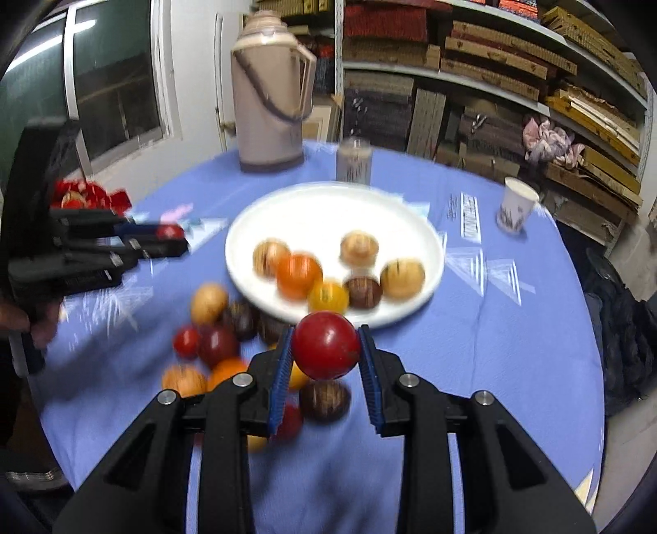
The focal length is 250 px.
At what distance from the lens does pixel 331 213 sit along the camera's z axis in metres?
0.370

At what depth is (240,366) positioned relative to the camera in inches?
6.66

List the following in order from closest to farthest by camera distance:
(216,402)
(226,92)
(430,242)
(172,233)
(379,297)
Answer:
(216,402) → (172,233) → (379,297) → (430,242) → (226,92)

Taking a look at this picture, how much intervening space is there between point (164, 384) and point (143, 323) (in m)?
0.114

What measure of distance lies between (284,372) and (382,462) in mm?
133

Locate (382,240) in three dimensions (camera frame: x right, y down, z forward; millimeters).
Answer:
(77, -39, 329)

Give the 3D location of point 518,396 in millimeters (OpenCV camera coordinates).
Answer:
(187, 122, 167)

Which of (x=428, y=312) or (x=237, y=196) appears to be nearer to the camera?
(x=428, y=312)

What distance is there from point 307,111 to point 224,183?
0.779 ft

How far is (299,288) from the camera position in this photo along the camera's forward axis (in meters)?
0.233

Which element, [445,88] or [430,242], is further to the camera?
[445,88]

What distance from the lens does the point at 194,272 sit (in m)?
0.293

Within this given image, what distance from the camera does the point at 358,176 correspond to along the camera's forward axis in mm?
420

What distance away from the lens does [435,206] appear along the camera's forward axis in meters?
0.416

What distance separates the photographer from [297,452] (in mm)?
154

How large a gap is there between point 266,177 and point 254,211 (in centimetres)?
21.1

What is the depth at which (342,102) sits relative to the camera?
1214 millimetres

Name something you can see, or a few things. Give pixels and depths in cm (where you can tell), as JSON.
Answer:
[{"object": "paper cup", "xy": [516, 205], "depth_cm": 32.9}, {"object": "tall beige thermos", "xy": [270, 90], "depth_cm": 39.5}, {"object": "white plate", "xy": [328, 217], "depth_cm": 36.5}, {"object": "glass jar", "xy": [354, 160]}]
